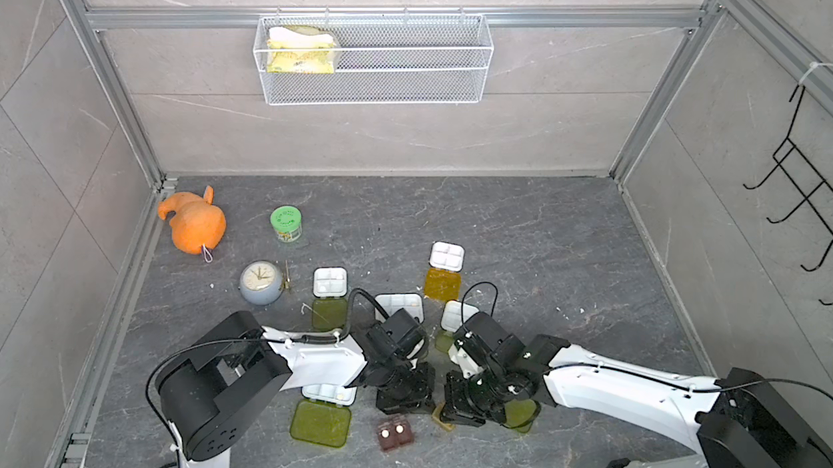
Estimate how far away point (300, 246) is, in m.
1.096
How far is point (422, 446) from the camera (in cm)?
82.6
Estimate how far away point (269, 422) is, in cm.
85.4
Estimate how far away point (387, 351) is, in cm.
72.1
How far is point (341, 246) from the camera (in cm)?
109.2
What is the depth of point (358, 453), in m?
0.818
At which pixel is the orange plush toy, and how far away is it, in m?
(197, 224), 1.030 m
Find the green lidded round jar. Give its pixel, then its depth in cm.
(286, 220), 107.8 cm
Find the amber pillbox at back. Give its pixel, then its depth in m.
(442, 279), 1.040 m
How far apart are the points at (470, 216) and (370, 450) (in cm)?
56.9
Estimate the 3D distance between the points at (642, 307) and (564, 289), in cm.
15.5
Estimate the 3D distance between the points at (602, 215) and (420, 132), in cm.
47.3
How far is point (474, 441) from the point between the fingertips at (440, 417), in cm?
7.3
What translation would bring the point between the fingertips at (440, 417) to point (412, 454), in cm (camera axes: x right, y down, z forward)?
-4.9, 5.8, -0.8
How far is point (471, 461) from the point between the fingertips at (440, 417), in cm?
8.3
